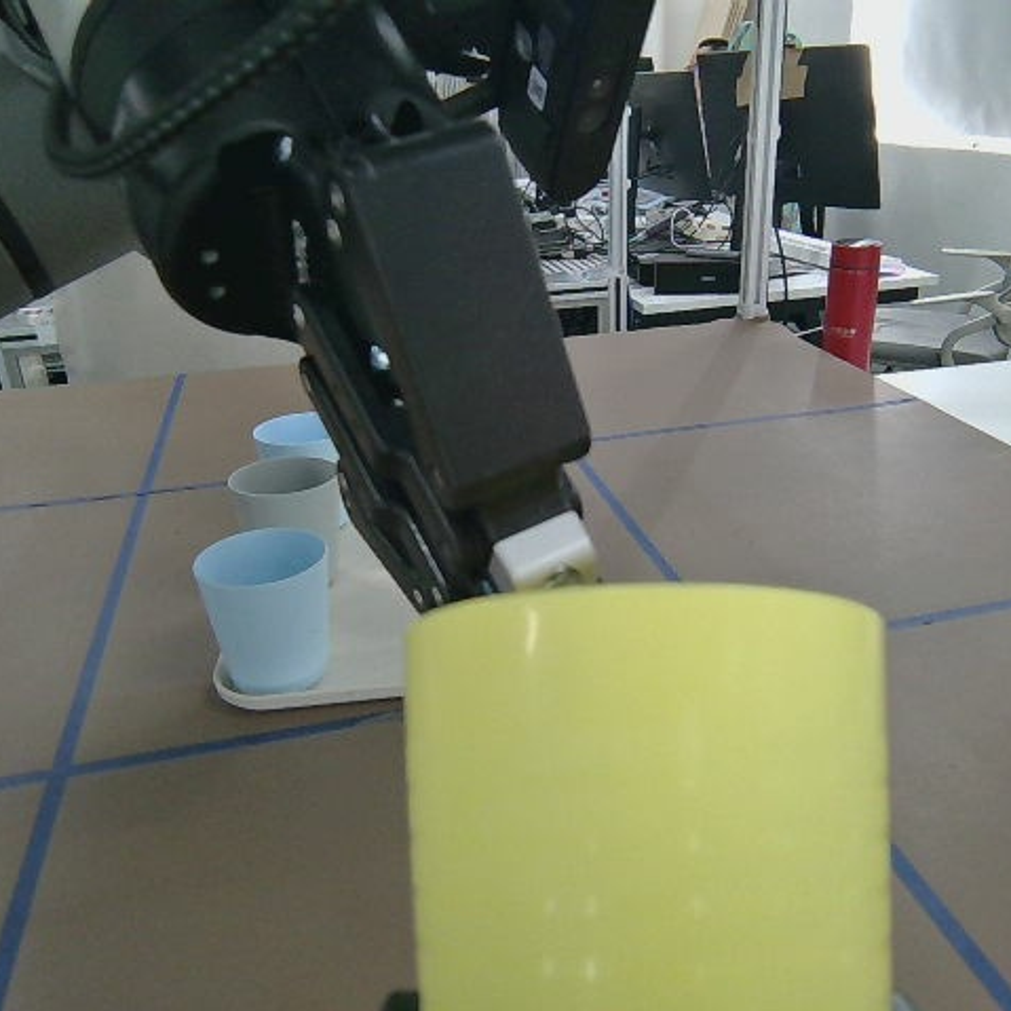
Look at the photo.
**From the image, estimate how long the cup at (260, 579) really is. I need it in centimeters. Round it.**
10cm

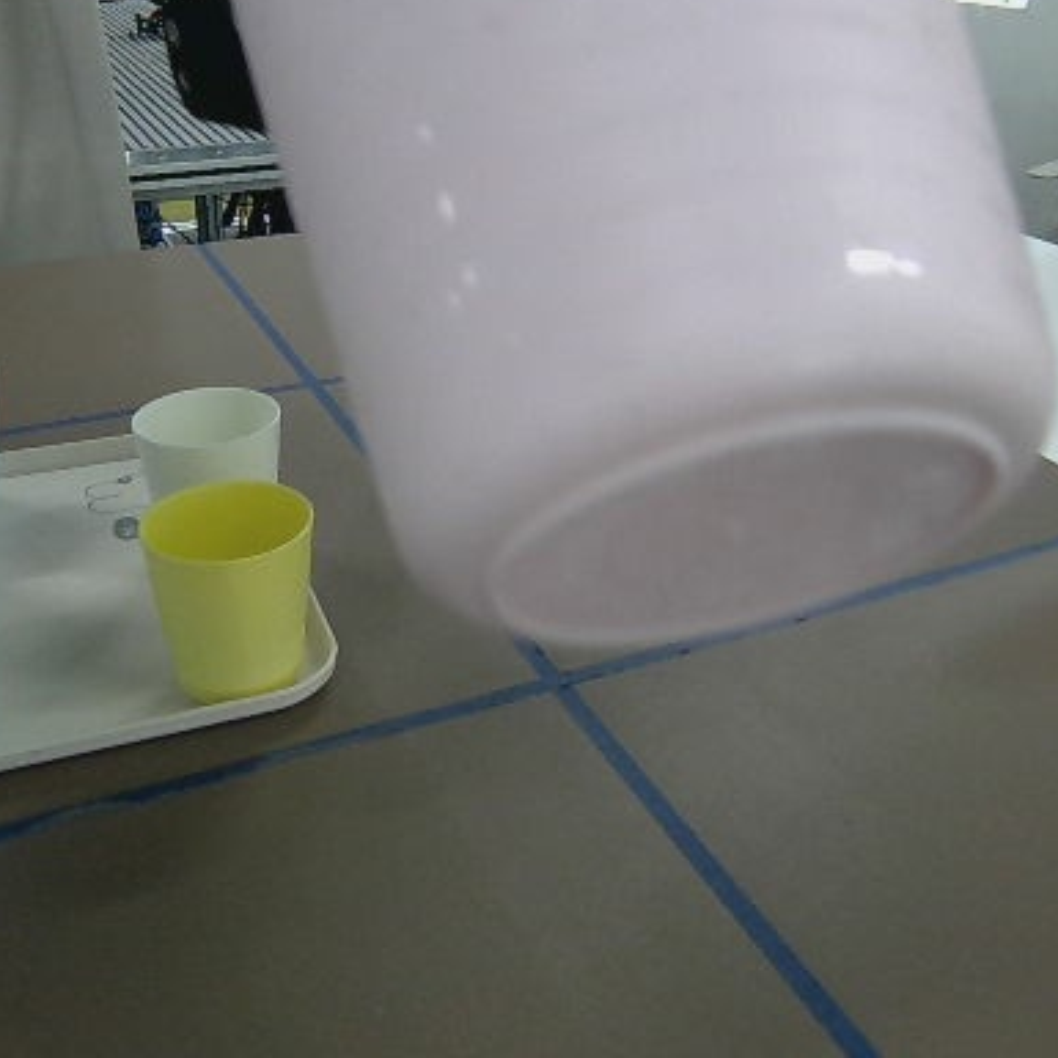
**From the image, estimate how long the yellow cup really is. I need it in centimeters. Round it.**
10cm

